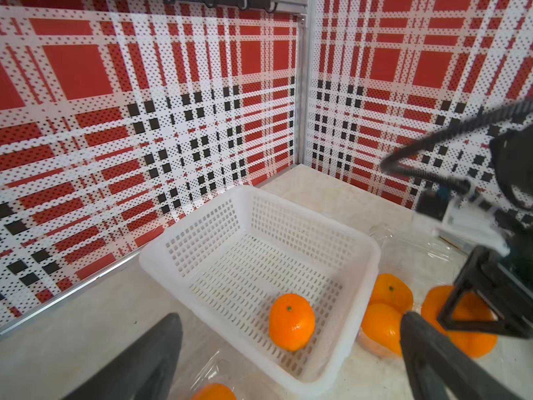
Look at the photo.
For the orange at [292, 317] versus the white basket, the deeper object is the white basket.
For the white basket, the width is 0.35 metres.
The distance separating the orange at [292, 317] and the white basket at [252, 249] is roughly 0.21 metres.
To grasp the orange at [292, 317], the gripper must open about 0.07 metres.
